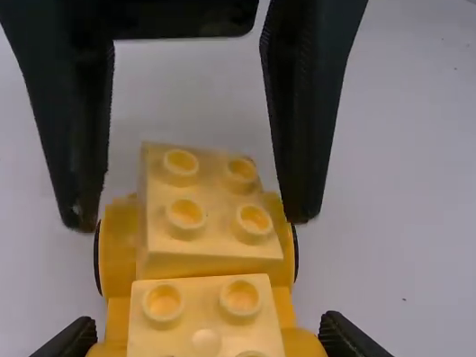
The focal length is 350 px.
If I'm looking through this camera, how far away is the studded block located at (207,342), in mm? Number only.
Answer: 70
